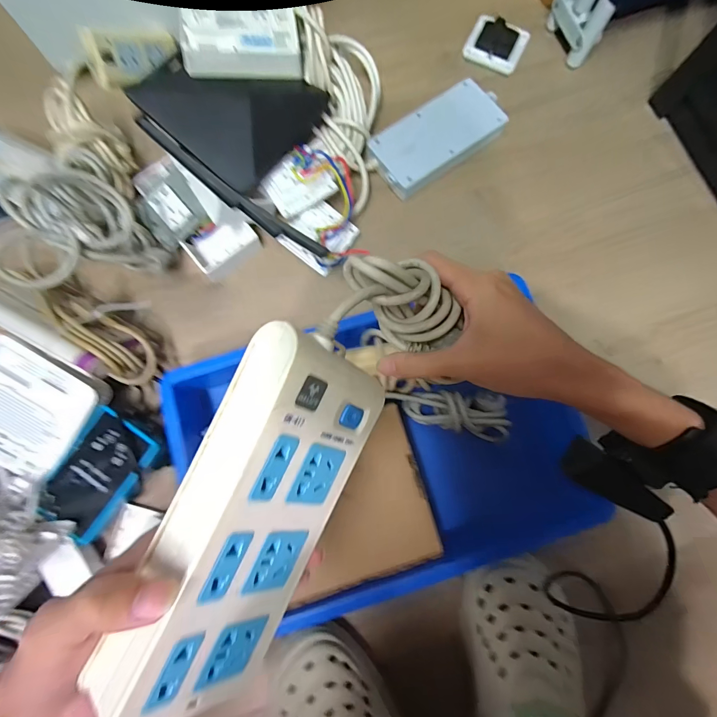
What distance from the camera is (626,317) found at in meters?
0.49

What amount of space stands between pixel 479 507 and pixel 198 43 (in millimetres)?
666

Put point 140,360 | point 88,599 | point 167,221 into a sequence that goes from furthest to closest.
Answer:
point 167,221 > point 140,360 > point 88,599

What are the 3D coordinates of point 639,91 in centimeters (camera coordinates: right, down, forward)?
(43.9, -41.5, 57.0)

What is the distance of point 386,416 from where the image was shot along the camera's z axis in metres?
0.40

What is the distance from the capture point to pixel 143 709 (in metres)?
0.15

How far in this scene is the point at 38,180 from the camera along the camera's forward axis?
0.38 meters

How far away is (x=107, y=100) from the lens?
56.5 centimetres

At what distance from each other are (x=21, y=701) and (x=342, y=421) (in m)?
0.19

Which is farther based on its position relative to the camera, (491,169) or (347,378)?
(491,169)

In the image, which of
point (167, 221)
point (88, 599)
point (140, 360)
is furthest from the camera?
point (167, 221)

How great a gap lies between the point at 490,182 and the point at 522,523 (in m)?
0.47

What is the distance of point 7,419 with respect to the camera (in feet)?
1.36

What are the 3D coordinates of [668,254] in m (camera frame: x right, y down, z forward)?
(0.426, -0.143, 0.501)

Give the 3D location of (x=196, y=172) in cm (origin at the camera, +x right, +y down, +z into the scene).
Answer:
(-17.9, -20.6, 40.2)

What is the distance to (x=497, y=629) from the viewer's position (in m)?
0.37

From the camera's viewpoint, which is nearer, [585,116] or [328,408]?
[328,408]

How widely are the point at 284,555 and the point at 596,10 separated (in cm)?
76.4

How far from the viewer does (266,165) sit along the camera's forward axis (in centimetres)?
47.2

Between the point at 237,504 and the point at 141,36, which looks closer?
the point at 237,504

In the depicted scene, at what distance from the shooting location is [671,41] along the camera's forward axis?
23.09 inches

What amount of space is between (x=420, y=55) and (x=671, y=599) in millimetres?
828

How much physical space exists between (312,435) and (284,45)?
517mm
